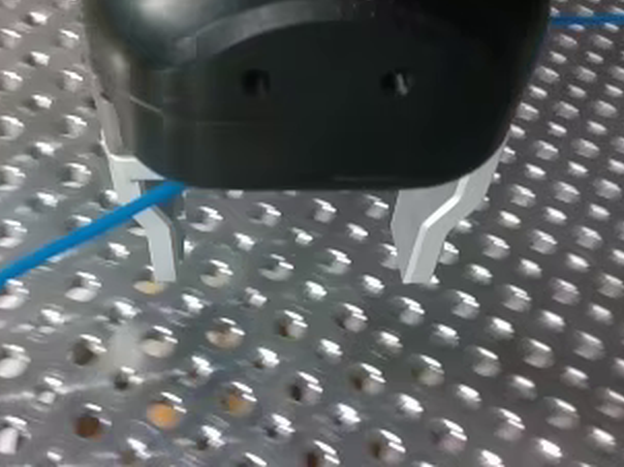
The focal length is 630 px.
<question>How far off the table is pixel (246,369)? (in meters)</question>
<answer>~0.000 m</answer>
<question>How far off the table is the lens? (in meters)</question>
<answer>~0.175 m</answer>
